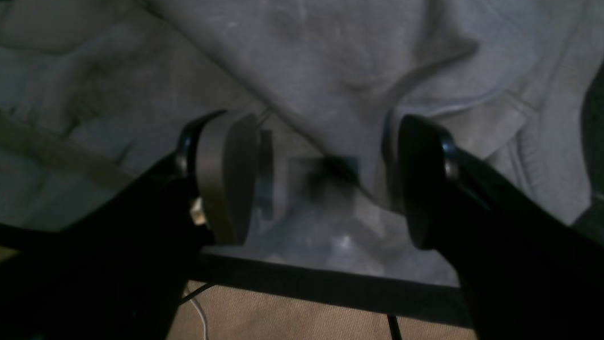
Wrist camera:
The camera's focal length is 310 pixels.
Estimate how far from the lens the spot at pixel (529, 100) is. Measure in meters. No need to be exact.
about 0.13 meters
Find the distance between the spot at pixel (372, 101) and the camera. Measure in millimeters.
about 135 millimeters
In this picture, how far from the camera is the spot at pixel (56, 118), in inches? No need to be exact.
about 6 inches
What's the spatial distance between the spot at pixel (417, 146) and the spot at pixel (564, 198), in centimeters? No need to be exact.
about 11 centimeters
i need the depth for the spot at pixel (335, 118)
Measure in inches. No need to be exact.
about 5 inches
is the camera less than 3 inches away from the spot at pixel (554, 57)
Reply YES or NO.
NO
